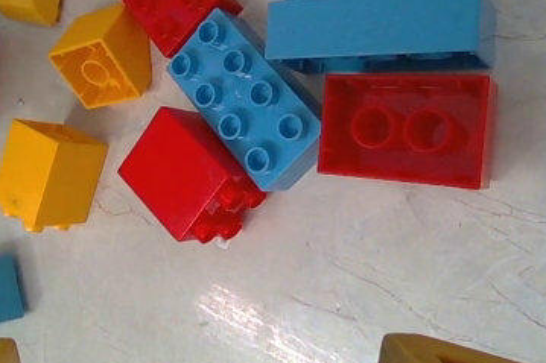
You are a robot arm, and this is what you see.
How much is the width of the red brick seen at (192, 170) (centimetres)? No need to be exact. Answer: 4
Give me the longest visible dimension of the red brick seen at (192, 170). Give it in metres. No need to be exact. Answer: 0.05
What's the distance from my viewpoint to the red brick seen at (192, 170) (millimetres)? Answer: 208
